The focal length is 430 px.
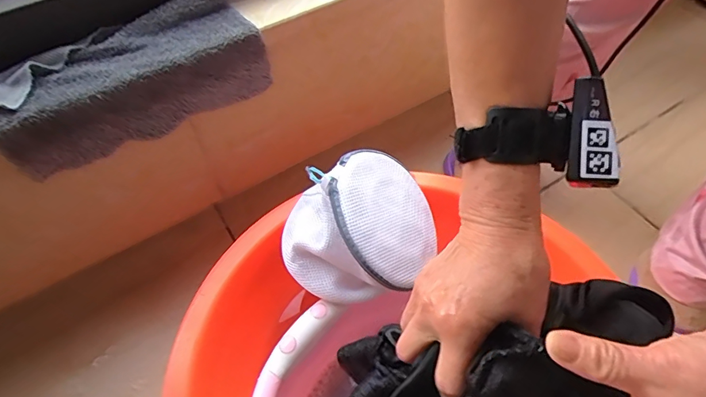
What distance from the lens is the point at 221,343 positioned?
51.5 cm

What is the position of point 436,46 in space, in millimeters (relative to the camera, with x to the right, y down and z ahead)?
(145, -265, 752)

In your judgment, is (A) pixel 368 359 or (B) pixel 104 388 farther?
(B) pixel 104 388

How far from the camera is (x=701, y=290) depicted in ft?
1.854

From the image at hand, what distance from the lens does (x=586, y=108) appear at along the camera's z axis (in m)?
0.283

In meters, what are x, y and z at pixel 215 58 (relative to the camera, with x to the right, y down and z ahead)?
(-0.167, -0.170, 0.510)

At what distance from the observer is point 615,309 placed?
1.061 ft

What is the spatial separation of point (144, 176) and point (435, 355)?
49.4cm

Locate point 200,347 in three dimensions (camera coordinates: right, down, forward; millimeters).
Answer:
(-173, 170, 487)

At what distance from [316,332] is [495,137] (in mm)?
307

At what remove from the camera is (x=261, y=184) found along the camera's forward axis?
2.499 feet

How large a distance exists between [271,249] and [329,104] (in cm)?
28.2

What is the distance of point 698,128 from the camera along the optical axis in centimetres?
88.7

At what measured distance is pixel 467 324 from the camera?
282mm

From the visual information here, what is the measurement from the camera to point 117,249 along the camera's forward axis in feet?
2.229

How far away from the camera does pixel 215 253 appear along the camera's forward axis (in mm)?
688

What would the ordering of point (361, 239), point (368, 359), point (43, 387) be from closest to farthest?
1. point (368, 359)
2. point (361, 239)
3. point (43, 387)

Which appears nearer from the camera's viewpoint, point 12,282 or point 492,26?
point 492,26

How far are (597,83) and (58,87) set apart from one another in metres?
0.512

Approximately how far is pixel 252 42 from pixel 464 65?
0.325 m

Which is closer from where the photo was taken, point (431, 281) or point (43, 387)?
point (431, 281)

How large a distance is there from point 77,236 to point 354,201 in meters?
0.437

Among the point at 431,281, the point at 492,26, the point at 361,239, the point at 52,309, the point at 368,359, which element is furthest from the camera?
the point at 52,309
